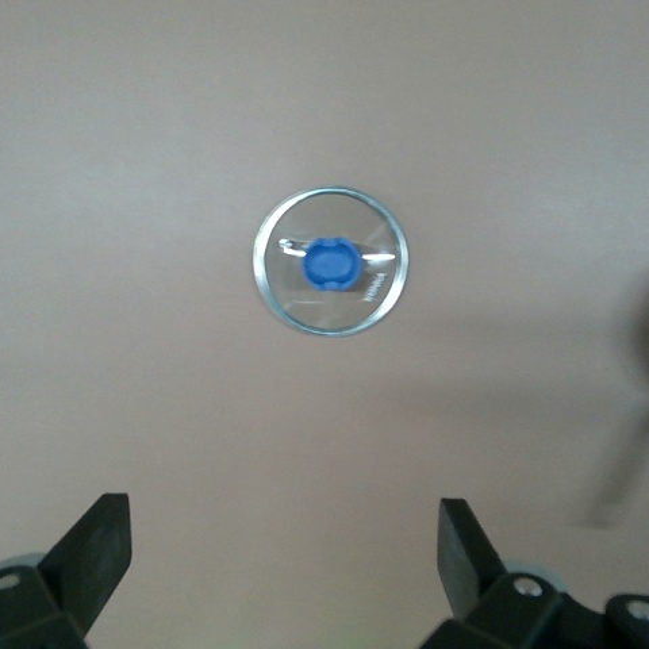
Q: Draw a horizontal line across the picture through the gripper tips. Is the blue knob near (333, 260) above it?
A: yes
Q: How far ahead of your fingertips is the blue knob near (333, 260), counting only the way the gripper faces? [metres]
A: 0.393 metres
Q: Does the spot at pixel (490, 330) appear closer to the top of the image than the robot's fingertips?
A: yes
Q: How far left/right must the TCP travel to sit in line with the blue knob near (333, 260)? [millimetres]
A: right by 26 millimetres
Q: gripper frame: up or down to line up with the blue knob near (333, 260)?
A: up
